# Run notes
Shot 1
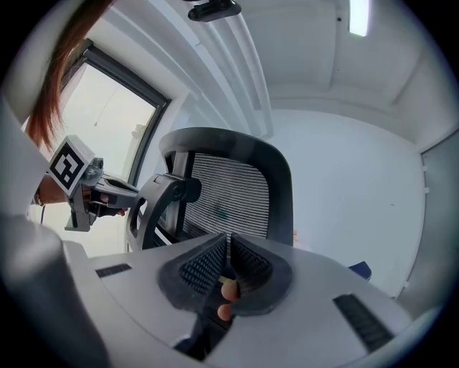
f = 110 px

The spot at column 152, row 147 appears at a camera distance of 63.9 cm.
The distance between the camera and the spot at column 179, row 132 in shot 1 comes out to 13.0 cm.
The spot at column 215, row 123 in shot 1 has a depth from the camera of 116.7 cm.
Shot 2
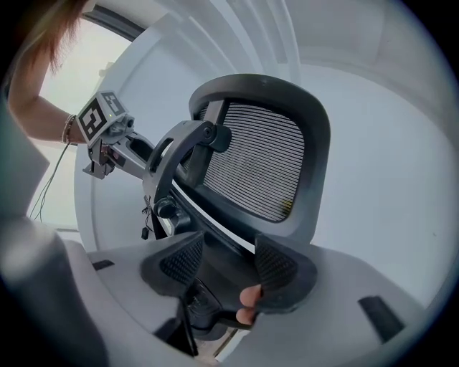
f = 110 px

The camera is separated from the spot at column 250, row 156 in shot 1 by 11.0 cm.
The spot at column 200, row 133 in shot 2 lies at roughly 10.6 cm from the camera.
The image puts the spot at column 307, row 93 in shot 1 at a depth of 119.2 cm.
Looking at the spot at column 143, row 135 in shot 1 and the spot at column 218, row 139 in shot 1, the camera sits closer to the spot at column 218, row 139 in shot 1.
